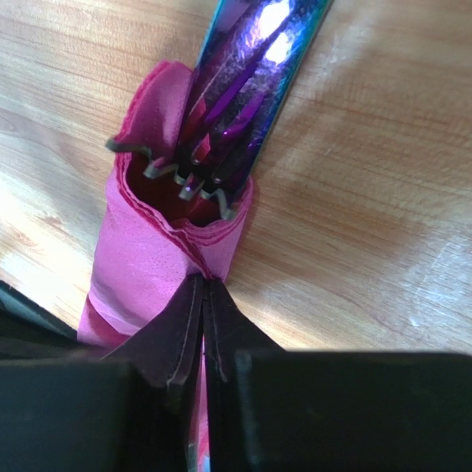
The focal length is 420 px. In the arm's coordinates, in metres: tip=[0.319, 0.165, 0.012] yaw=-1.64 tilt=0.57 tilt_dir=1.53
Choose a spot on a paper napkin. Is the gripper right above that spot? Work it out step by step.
Paper napkin: pixel (157, 258)
Going straight down, the gripper lands at: (208, 276)
Offset right in the picture: about -0.013 m
Offset up in the picture: about 0.014 m
Picture right, in the arm's axes = (cos(yaw), sin(yaw)) = (cos(-1.64), sin(-1.64)) = (-0.069, -0.998)
Picture up, in the arm's axes = (-sin(yaw), cos(yaw)) = (0.998, -0.069)
Move = offset right * picture right + offset up * picture up = -0.013 * (-0.069, -0.998) + 0.014 * (0.998, -0.069) = (0.015, 0.012) m
New position = tip + move = (0.319, 0.165) + (0.015, 0.012) = (0.334, 0.177) m
Length of the move = sqrt(0.015^2 + 0.012^2) = 0.019 m
Lined up (within 0.02 m)? 0.019 < 0.02, so yes
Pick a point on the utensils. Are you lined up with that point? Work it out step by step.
Utensils: pixel (254, 59)
Going straight down, the gripper lands at: (208, 276)
Offset right in the picture: about 0.014 m
Offset up in the picture: about 0.087 m
Picture right, in the arm's axes = (cos(yaw), sin(yaw)) = (cos(-1.64), sin(-1.64)) = (-0.069, -0.998)
Picture up, in the arm's axes = (-sin(yaw), cos(yaw)) = (0.998, -0.069)
Move = offset right * picture right + offset up * picture up = 0.014 * (-0.069, -0.998) + 0.087 * (0.998, -0.069) = (0.086, -0.020) m
New position = tip + move = (0.319, 0.165) + (0.086, -0.020) = (0.405, 0.145) m
Length of the move = sqrt(0.086^2 + (-0.020)^2) = 0.088 m
Lined up (within 0.02 m)? 0.088 >= 0.02, so no
